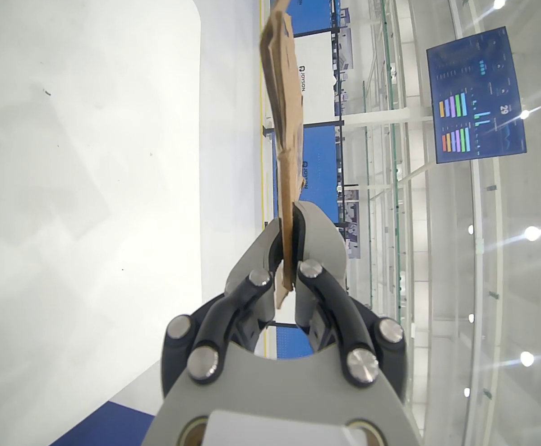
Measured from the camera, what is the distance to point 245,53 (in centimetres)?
298.5

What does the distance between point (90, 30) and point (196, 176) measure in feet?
1.329

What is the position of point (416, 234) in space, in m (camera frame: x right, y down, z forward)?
(3.009, 0.232, 4.232)

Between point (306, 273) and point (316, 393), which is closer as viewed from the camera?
point (316, 393)

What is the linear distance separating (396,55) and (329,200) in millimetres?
3536

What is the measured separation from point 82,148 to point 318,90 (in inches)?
144.20

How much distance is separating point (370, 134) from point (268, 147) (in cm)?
224.2

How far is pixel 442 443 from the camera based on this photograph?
13.293 feet

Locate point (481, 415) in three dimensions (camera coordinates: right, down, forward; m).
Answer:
(3.901, 3.597, 3.479)

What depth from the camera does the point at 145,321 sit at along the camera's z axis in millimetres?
491

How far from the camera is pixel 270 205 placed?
3.507 metres

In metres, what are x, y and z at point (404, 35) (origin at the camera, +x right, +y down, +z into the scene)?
(2.737, -3.824, 3.942)

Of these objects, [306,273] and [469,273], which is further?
[469,273]

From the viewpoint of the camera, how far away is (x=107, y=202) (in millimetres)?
405

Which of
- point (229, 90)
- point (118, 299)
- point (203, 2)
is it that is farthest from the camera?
point (229, 90)

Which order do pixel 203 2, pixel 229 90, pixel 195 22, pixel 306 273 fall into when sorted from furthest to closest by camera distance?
pixel 229 90 → pixel 203 2 → pixel 195 22 → pixel 306 273

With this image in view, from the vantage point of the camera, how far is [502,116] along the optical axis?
8.408 feet

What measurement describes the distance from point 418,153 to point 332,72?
85.22 inches

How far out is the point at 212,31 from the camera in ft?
6.807

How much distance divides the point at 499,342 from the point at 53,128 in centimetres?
576.6

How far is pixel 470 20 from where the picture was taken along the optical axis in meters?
3.429

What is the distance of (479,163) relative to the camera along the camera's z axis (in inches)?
139.81

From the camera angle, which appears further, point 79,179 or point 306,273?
point 79,179
